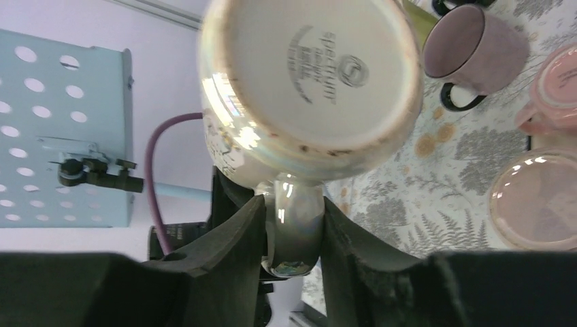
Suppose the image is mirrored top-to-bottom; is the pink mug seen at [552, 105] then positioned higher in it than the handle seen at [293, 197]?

no

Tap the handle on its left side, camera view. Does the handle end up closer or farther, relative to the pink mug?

closer

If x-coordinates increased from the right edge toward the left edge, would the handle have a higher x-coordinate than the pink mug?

yes

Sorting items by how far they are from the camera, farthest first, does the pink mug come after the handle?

no

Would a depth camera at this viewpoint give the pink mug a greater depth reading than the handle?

yes

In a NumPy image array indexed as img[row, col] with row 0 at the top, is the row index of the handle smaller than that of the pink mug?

no

